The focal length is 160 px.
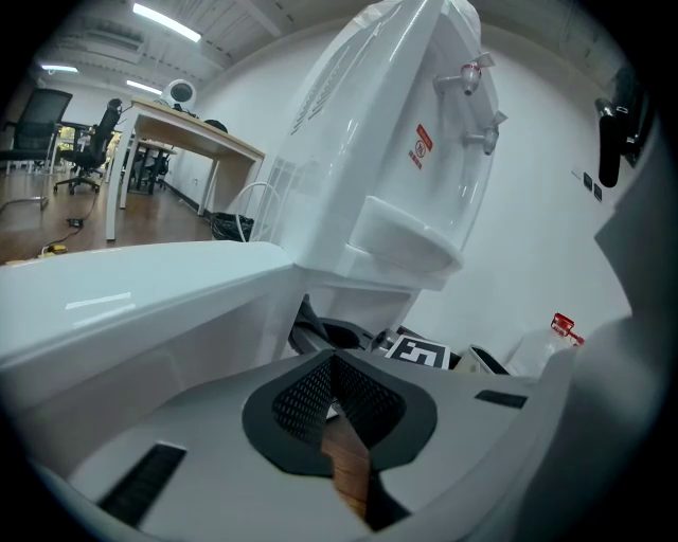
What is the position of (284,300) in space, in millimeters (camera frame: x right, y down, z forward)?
(-41, 25, 120)

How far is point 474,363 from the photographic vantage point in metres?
0.488

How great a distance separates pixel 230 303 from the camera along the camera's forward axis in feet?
0.226

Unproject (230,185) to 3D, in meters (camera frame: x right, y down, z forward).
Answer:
(-0.939, -0.733, 1.161)

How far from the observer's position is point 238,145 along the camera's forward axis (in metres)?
0.827

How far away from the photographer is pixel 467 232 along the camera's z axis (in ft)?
0.803

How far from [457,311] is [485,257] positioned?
28.3cm

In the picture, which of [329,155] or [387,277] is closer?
[329,155]

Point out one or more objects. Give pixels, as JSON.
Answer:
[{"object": "open cabinet door", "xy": [127, 295]}]

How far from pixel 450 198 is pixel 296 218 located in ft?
0.745

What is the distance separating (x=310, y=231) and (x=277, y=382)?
3.38 inches

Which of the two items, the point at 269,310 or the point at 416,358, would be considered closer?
the point at 269,310

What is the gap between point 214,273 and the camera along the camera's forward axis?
60 millimetres

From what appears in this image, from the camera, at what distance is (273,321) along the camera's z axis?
0.401 feet

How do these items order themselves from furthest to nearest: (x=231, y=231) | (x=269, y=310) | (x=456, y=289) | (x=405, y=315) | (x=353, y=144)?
(x=456, y=289) > (x=231, y=231) > (x=405, y=315) > (x=269, y=310) > (x=353, y=144)

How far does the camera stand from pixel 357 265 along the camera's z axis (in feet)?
0.396

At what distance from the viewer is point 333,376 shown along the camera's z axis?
93mm

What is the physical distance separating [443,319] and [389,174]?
0.779 metres
